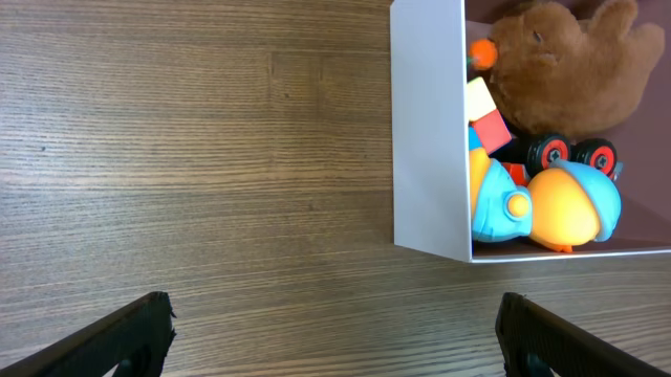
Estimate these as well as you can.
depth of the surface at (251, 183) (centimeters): 23.7
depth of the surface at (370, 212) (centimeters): 25.8
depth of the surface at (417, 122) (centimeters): 22.3
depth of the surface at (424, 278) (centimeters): 26.7
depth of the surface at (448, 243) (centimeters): 18.6
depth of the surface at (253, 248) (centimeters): 23.5
